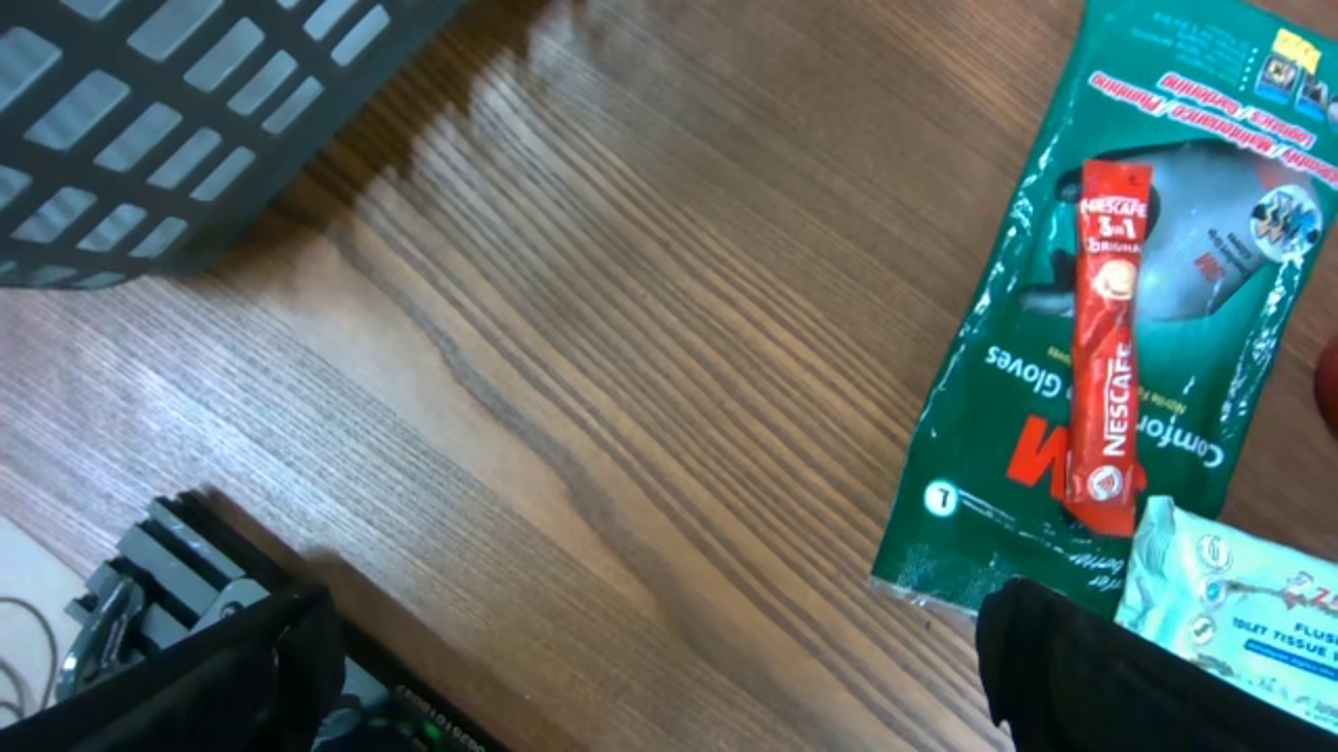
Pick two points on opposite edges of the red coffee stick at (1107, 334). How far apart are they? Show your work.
Actual size: about 15.5 cm
Endpoints: (1098, 532), (1116, 163)
Size in pixels = sqrt((1116 - 1098)^2 + (532 - 163)^2) = 369 px
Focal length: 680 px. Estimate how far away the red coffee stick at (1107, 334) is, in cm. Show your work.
Distance from the camera = focal length * actual size / size in pixels = 680 * 15.5 / 369 = 28.6 cm
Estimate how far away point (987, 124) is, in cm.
30.4
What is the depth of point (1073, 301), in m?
0.282
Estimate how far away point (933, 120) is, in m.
0.304
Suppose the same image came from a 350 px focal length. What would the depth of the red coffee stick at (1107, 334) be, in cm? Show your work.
Distance from the camera = focal length * actual size / size in pixels = 350 * 15.5 / 369 = 14.7 cm
